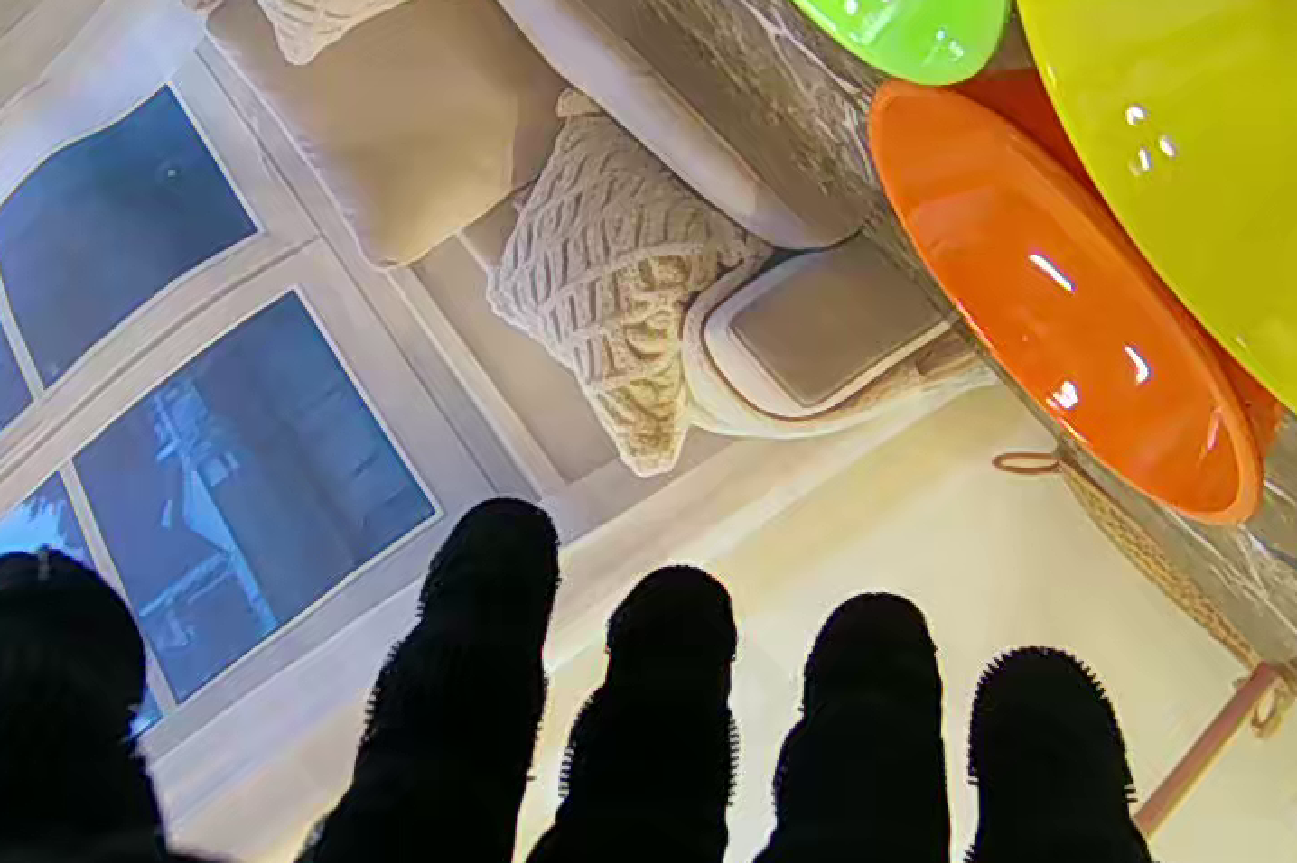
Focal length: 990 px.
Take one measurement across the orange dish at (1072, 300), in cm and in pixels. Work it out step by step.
Physical span ≈ 13.5 cm
Edges: (918, 87), (1240, 523)
Span in pixels = √((1240 − 918)² + (523 − 87)²) = 542 px
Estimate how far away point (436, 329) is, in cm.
66.6
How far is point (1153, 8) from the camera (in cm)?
16.3
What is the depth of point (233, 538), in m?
0.645
